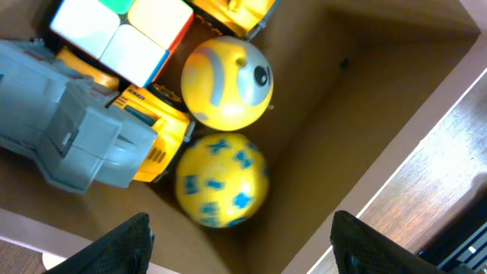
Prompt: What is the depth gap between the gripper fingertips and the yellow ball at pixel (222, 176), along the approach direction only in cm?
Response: 5.4

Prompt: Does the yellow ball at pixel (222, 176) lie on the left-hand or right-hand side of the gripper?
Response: left

